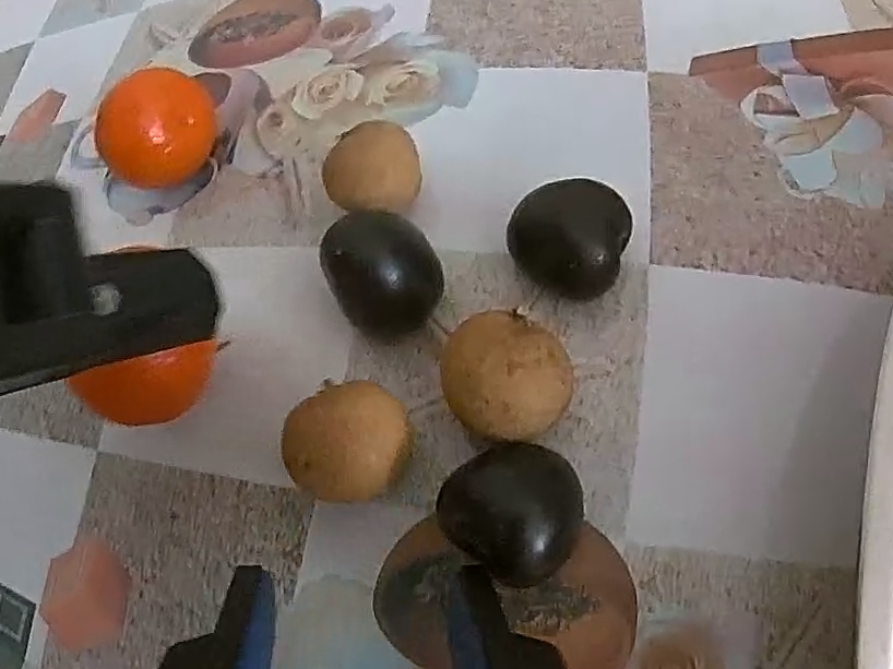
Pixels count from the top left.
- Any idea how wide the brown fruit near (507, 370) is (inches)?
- Around 1.0 inches across.
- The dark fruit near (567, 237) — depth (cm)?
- The camera is 12.7 centimetres from the dark fruit near (567, 237).
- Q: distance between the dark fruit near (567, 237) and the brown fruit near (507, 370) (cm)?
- Roughly 3.2 centimetres.
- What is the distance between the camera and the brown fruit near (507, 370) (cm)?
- Around 12.0 centimetres.
